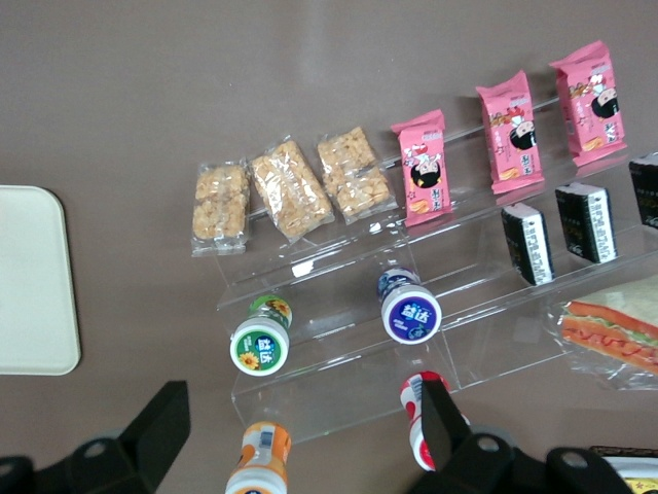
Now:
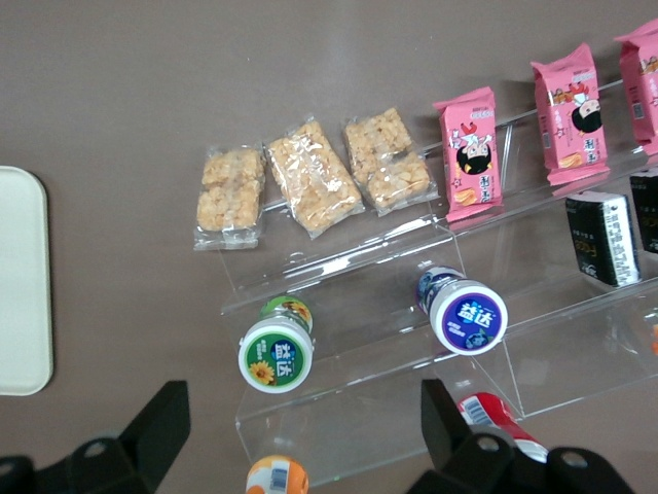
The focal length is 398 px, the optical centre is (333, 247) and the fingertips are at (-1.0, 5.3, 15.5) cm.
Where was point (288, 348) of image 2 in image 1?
[268, 341]
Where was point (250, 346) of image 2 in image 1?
[238, 341]
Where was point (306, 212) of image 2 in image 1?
[285, 221]
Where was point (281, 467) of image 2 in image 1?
[268, 430]
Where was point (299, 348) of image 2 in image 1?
[277, 341]
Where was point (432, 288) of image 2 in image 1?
[386, 289]
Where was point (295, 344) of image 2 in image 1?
[274, 338]
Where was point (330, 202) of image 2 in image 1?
[305, 213]
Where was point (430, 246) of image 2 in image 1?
[388, 250]
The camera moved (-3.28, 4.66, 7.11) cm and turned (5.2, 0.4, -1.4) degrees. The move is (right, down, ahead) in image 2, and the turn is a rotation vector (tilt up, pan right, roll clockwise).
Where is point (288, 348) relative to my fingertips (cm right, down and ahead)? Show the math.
Same point in image 1: (268, 341)
Lens distortion: small
With the camera's turn undone = (268, 341) rotated by (-5.2, -0.4, 1.4) degrees = (261, 379)
Shift in y = 379 − 348 = 31 px
Pixels from centre = 379 − 247 = 132 px
Depth = (focal length × move down − pixels from centre × move ahead) / shift = (398 × 4.66 − 132 × 7.11) / 31 = (1854.68 − 938.52) / 31 = 916.16 / 31 = 29.6 cm
Right of the camera = (x − centre x) × depth / focal length = (288 − 333) × 29.6 / 398 = -3.3 cm
Down from the camera = (y − centre y) × depth / focal length = (348 − 247) × 29.6 / 398 = 7.5 cm
Offset = (right, down, depth) − fingertips = (-3.3, 7.5, 29.6) − (-1.0, 5.3, 15.5) = (-2.3, 2.2, 14.1) cm
Between the fingers? no
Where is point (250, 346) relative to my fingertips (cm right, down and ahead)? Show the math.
Same point in image 1: (238, 341)
Lens distortion: small
With the camera's turn undone = (238, 341) rotated by (-5.2, -0.4, 1.4) degrees = (230, 378)
Shift in y = 378 − 346 = 32 px
Pixels from centre = 378 − 247 = 131 px
Depth = (focal length × move down − pixels from centre × move ahead) / shift = (398 × 4.66 − 131 × 7.11) / 32 = (1854.68 − 931.41) / 32 = 923.27 / 32 = 28.9 cm
Right of the camera = (x − centre x) × depth / focal length = (250 − 333) × 28.9 / 398 = -6.0 cm
Down from the camera = (y − centre y) × depth / focal length = (346 − 247) × 28.9 / 398 = 7.2 cm
Offset = (right, down, depth) − fingertips = (-6.0, 7.2, 28.9) − (-1.0, 5.3, 15.5) = (-5.0, 1.9, 13.4) cm
Between the fingers? no
